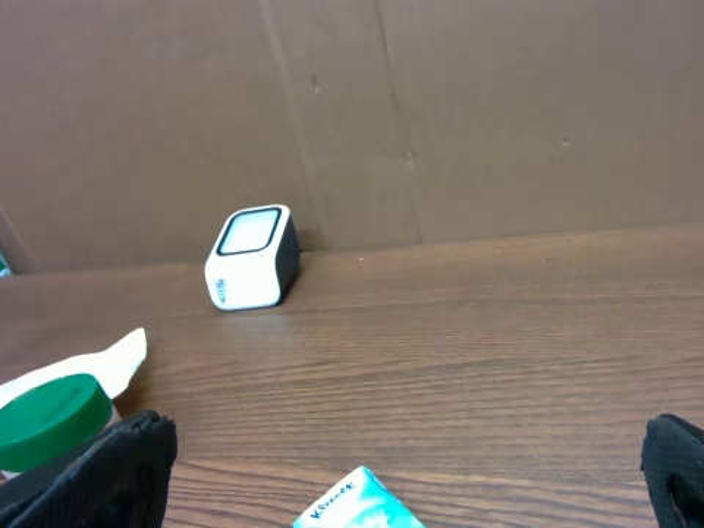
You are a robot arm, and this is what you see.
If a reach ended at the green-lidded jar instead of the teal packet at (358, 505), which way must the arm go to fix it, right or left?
Right

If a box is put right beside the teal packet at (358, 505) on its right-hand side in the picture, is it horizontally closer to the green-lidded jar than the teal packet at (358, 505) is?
No

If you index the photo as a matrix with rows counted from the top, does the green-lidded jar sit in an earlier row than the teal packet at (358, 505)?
Yes

